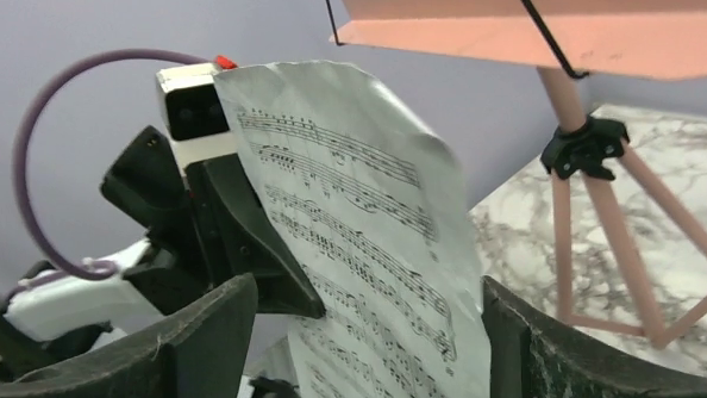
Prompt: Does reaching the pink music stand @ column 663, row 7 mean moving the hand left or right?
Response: Right.

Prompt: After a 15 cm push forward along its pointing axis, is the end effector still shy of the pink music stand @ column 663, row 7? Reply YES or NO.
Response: NO.

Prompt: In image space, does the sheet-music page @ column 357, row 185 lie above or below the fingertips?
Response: Above.

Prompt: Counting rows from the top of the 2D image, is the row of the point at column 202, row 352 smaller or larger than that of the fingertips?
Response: Larger.

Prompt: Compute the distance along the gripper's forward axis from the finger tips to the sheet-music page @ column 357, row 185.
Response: 0.045 m.

